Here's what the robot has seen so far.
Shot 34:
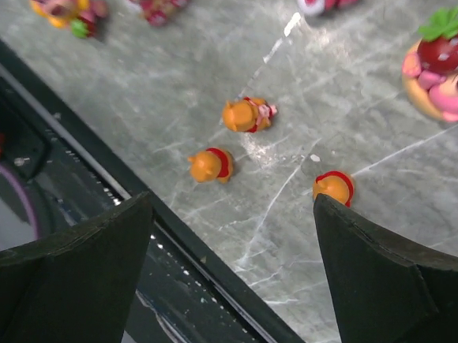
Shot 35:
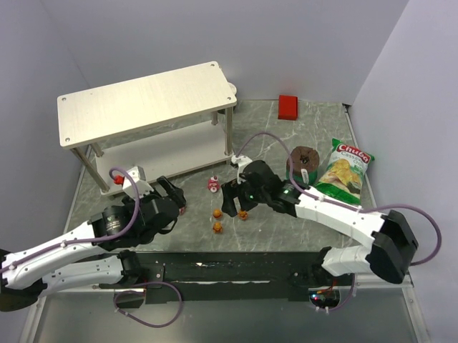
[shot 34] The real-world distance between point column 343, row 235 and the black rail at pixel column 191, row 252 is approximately twenty-four centimetres.
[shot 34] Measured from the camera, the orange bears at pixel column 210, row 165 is twenty-four centimetres away.
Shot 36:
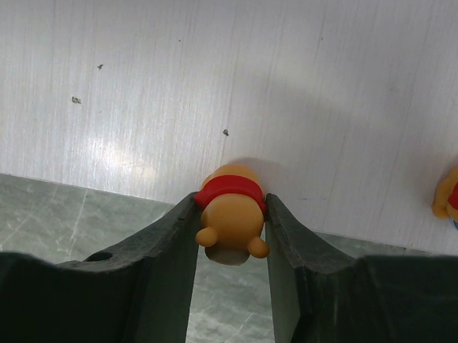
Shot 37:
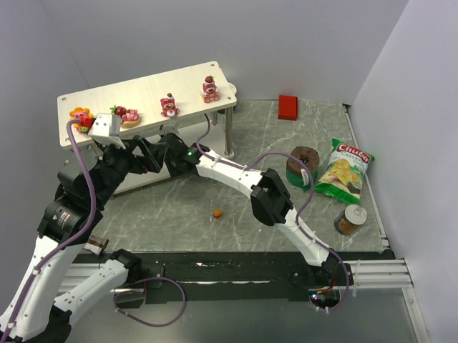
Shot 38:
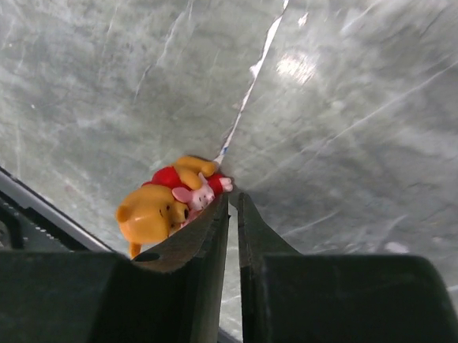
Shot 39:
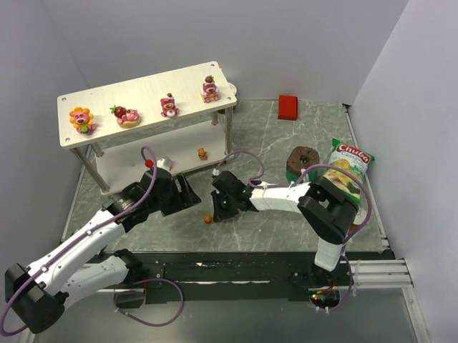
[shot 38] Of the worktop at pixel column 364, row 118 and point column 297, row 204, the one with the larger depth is point column 297, row 204.
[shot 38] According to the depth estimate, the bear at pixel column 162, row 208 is thirteen centimetres from the camera.
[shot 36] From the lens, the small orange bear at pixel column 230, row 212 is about twelve centimetres away.
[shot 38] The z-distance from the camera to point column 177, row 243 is nine centimetres.
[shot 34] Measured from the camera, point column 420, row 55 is eighteen centimetres away.
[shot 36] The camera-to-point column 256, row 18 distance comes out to fourteen centimetres.
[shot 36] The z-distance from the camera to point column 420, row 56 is thirteen centimetres.
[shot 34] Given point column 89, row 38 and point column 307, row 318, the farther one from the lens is point column 89, row 38.
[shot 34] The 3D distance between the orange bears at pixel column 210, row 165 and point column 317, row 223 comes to twelve centimetres.
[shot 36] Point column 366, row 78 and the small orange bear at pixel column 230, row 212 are nine centimetres apart.
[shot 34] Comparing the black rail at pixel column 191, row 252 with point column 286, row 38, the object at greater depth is the black rail at pixel column 191, row 252.
